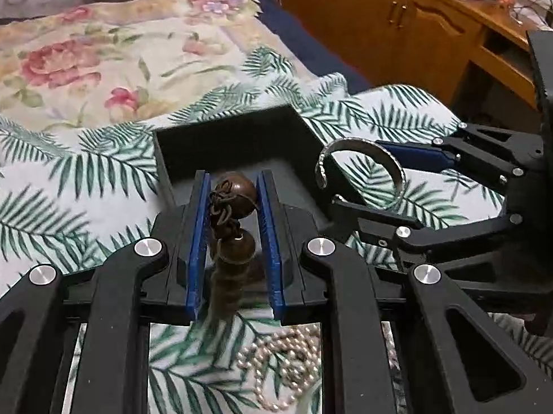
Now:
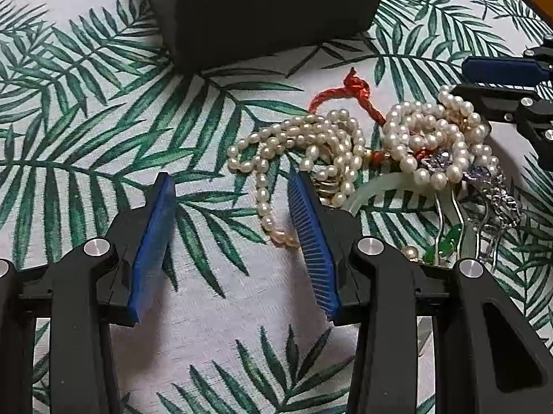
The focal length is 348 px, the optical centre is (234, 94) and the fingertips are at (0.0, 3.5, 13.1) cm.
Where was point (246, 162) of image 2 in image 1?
[248, 362]
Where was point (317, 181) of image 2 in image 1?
[293, 375]
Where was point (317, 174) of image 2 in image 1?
[293, 371]
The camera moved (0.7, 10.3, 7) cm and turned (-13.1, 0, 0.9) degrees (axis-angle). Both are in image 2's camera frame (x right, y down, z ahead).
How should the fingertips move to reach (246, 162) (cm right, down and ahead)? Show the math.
Match in image 1: (248, 362)
Lens distortion: too large to triangulate
Estimated depth ~ 14.3 cm
Right of the camera = (x - centre x) * depth / focal length = (246 - 234) * 14.3 / 348 = 0.5 cm
Down from the camera = (y - centre y) * depth / focal length = (162 - 94) * 14.3 / 348 = 2.8 cm
From the fingertips = (right, down, depth) - fingertips = (0.5, 2.8, 14.3) - (0.0, 3.5, 13.1) = (0.5, -0.7, 1.2) cm
Would closing now pinch that exact spot? maybe
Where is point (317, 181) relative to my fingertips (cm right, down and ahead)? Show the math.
Match in image 1: (293, 375)
Lens distortion: too large to triangulate
Estimated depth ~ 13.6 cm
Right of the camera ~ 3.4 cm
Down from the camera ~ 3.6 cm
From the fingertips = (right, down, depth) - fingertips = (3.4, 3.6, 13.6) - (0.0, 3.5, 13.1) = (3.4, 0.1, 0.5) cm
Would closing now pinch that exact spot? maybe
